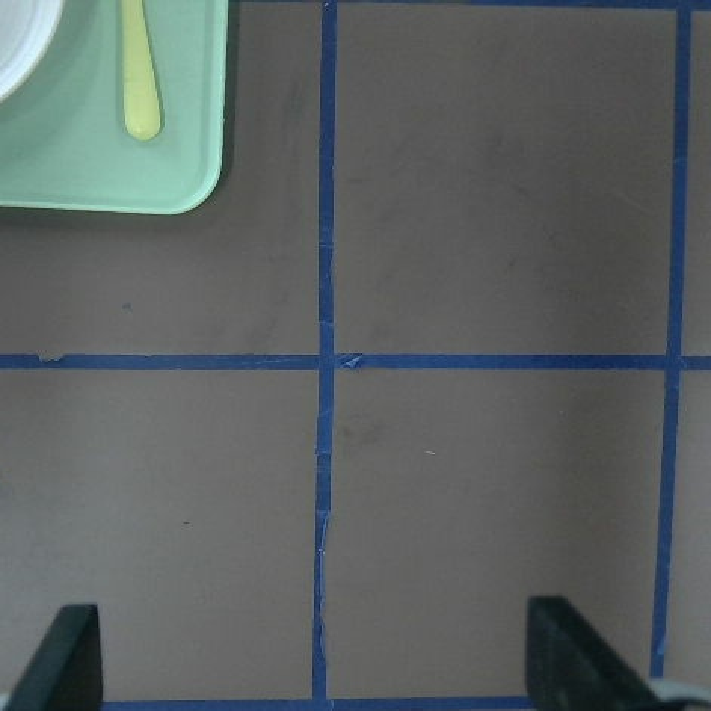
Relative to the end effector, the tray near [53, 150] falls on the left.
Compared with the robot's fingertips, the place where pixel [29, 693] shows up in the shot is lower.
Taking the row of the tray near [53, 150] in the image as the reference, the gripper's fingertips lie below it.
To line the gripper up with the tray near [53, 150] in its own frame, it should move 145 mm to the left and 165 mm up.
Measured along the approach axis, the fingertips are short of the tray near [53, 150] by 307 mm.
